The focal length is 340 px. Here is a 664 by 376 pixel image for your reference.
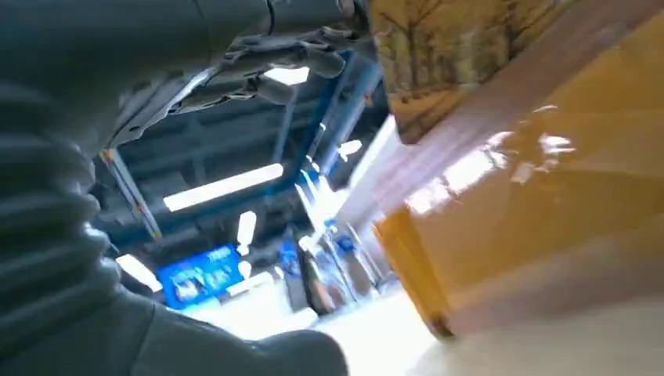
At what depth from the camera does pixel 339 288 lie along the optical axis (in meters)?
0.858
